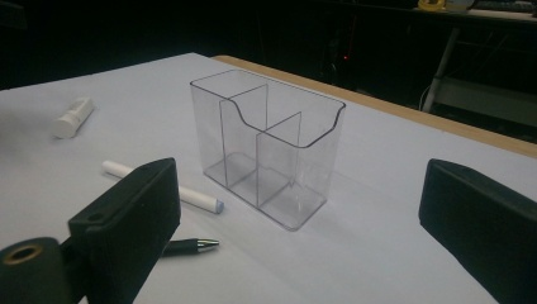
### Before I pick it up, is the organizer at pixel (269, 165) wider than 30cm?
No

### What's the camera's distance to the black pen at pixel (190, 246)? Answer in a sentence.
The estimated depth of the black pen at pixel (190, 246) from the camera is 210mm.

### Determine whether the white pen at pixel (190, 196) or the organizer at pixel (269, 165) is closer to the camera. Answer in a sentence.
Of the organizer at pixel (269, 165) and the white pen at pixel (190, 196), the one nearer the lens is the organizer.

